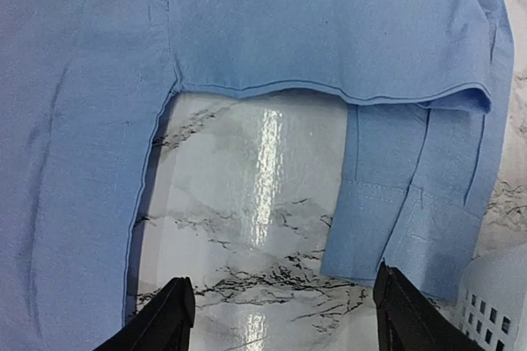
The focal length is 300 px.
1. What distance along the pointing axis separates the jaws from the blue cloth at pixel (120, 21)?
161 millimetres.
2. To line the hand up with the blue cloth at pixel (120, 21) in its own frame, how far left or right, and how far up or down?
Left 120 millimetres / up 82 millimetres.
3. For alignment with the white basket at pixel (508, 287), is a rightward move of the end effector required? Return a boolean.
True
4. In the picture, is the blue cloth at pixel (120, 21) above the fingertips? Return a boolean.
True.
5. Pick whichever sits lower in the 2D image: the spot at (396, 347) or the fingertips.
The spot at (396, 347).
